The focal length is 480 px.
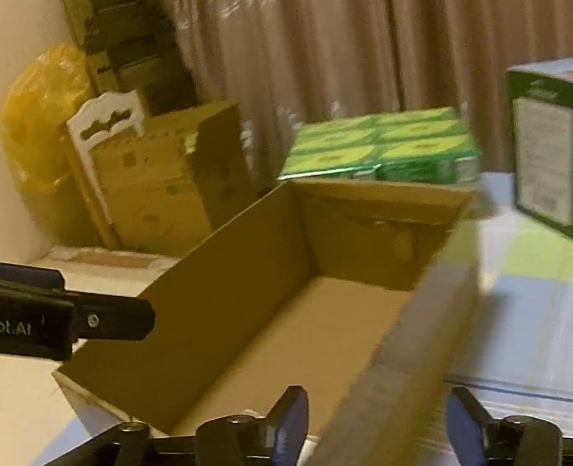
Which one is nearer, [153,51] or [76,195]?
[76,195]

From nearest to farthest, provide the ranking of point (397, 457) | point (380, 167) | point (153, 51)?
point (397, 457) → point (380, 167) → point (153, 51)

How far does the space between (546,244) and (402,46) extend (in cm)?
109.1

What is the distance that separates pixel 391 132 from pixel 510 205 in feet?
0.685

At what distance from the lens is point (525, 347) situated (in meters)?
0.405

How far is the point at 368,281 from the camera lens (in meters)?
0.548

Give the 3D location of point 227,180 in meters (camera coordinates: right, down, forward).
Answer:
(-0.169, -0.150, 1.392)

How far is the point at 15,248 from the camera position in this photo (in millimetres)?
1571

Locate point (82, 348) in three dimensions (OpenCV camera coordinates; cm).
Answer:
(-15.6, 8.1, 33.9)

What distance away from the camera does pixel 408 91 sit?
151.4 centimetres

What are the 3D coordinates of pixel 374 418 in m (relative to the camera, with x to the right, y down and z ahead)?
(0.050, 0.109, 0.273)

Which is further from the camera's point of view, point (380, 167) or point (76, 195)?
point (76, 195)

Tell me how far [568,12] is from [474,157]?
0.985 meters

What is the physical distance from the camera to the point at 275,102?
6.151 feet

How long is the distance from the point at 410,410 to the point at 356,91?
151.4 cm

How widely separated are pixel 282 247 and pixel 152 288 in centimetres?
18.2

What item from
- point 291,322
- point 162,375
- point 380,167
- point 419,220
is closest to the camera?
point 162,375

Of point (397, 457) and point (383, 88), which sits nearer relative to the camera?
point (397, 457)

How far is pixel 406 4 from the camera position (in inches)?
53.61

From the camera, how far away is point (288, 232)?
54.9 centimetres

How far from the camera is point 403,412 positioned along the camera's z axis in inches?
12.37

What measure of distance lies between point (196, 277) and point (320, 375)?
0.145m

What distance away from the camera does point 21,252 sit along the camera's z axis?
159.6 cm
